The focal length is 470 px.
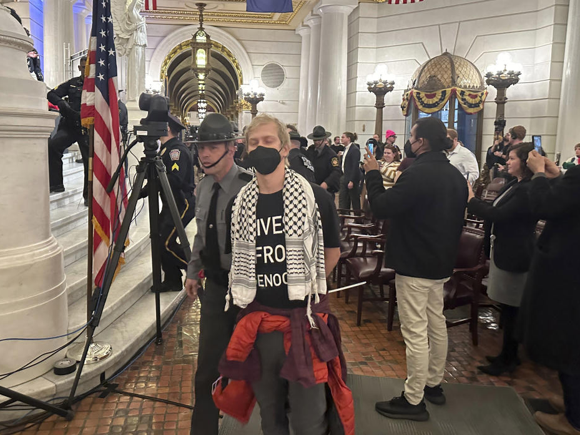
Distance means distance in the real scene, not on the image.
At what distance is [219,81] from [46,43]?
2020 centimetres

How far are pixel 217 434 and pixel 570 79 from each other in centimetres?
1110

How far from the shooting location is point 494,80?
10573mm

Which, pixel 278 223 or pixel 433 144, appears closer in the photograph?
pixel 278 223

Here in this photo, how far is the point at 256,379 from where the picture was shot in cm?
205

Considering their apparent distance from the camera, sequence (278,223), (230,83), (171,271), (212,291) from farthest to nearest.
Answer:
(230,83) > (171,271) > (212,291) > (278,223)

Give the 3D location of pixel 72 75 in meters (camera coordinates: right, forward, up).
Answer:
(-5.50, 11.81, 3.59)

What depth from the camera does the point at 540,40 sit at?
1170 cm

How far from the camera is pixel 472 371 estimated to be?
12.3 ft

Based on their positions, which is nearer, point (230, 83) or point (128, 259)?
point (128, 259)

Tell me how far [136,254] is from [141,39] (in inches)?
240

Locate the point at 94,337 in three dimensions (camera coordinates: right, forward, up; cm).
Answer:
(-156, 373, -96)

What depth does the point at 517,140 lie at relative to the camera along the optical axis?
662cm

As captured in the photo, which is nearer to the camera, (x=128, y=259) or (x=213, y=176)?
(x=213, y=176)

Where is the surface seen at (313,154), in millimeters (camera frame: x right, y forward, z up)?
(361, 7080, 958)

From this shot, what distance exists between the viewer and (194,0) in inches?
613

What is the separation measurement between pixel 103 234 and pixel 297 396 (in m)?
1.96

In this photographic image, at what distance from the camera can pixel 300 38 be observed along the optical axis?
1845 cm

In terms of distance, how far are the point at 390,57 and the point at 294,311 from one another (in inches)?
542

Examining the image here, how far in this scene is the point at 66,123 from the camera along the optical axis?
6041 millimetres

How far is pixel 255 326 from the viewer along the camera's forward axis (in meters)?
2.00

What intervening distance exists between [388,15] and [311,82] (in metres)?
3.31

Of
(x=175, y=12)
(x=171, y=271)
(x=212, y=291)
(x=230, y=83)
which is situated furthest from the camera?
(x=230, y=83)
